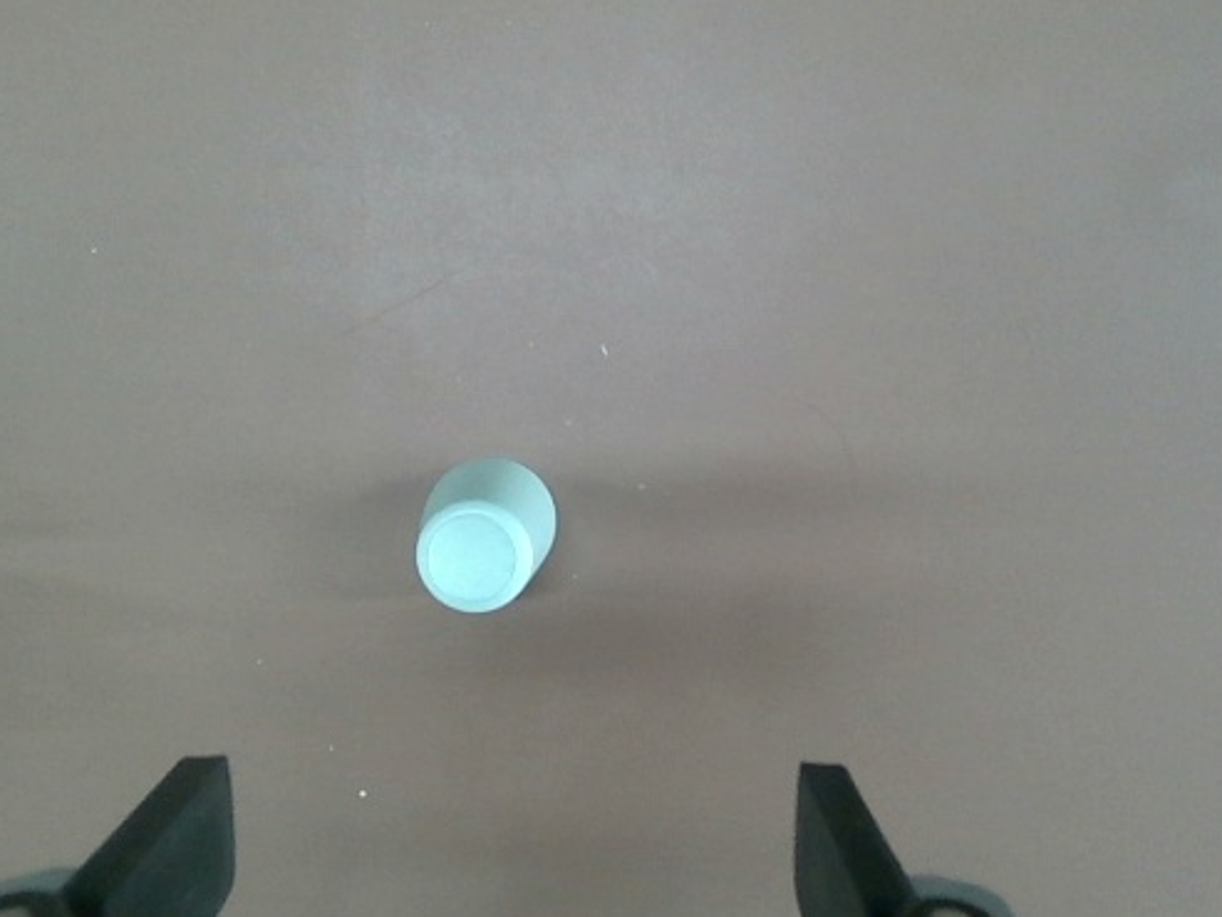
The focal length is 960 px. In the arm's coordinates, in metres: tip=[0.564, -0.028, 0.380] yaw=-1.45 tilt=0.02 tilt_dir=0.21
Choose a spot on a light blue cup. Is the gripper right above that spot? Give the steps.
Light blue cup: at (487, 534)
Spot straight below the gripper: (564, 479)
Gap right in the picture ≈ -0.036 m
Gap up in the picture ≈ -0.013 m
Picture right, in the arm's axes = (cos(yaw), sin(yaw)) = (cos(-1.45), sin(-1.45)) = (0.121, -0.993)
Picture up, in the arm's axes = (-sin(yaw), cos(yaw)) = (0.993, 0.121)
Move = gap right × picture right + gap up × picture up = -0.036 × (0.121, -0.993) + (-0.013) × (0.993, 0.121) = (-0.017, 0.034) m
Target = tip + move = (0.564, -0.028) + (-0.017, 0.034) = (0.547, 0.006) m
Distance to move = √((-0.017)² + 0.034²) = 0.038 m
Lined up (within 0.02 m)? 0.038 ≥ 0.02, so no
